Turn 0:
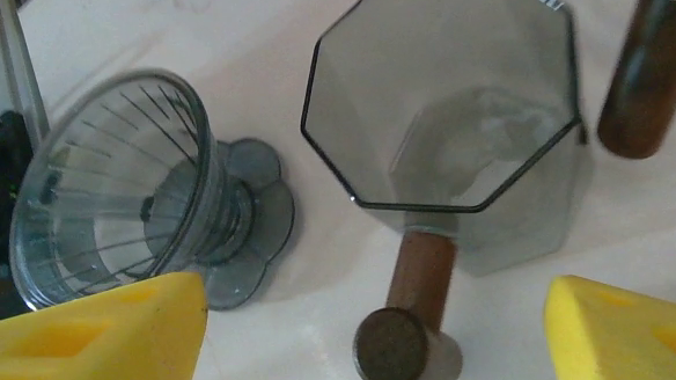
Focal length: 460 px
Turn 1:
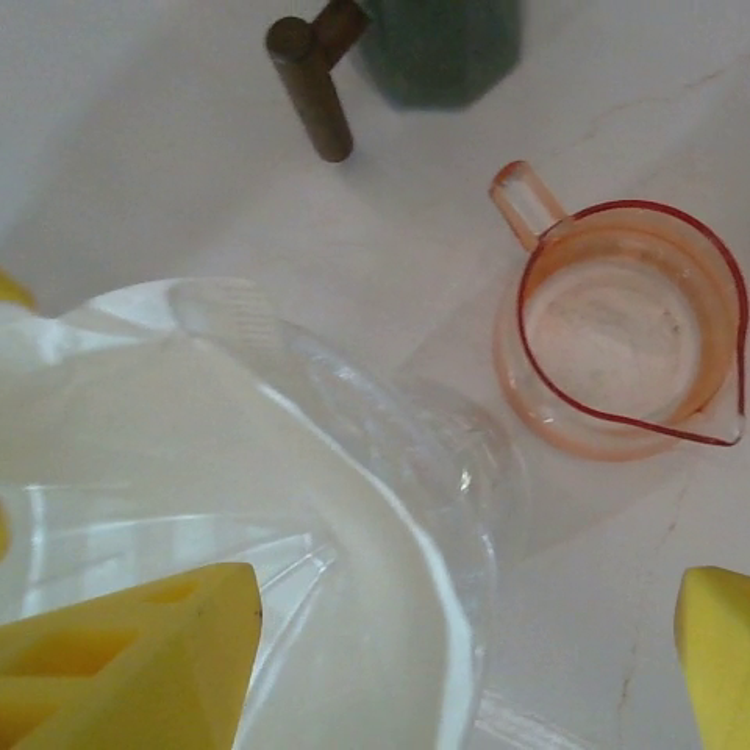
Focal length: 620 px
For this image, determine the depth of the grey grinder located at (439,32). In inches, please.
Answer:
9.9
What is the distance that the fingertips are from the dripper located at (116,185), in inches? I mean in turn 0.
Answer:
7.4
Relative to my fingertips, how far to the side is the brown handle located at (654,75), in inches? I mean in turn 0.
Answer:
3.3 to the right
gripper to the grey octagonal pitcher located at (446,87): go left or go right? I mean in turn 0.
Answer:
right
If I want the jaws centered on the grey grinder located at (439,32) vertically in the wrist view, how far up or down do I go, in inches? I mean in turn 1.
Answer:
3.4 up
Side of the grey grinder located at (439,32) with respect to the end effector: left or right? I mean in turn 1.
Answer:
left
